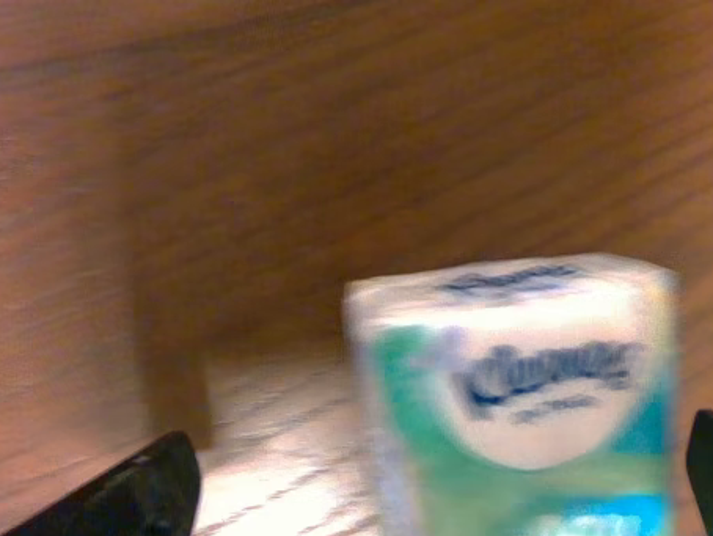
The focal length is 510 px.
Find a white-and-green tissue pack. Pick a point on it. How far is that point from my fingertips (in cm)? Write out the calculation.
Where the fingertips would meet: at (429, 468), depth ≈ 9.5 cm
White-and-green tissue pack: at (517, 351), depth ≈ 7.7 cm
Ahead = object depth - fingertip depth = 7.7 - 9.5 = -1.8 cm
Right of the fingertips ≈ 1.3 cm
Down from the fingertips ≈ -2.4 cm
Straight-line distance = √(ahead² + right² + down²) = √((-1.8)² + 1.3² + (-2.4)²) = 3.3 cm
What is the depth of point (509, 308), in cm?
7.7
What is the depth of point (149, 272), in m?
0.095
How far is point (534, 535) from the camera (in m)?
0.083
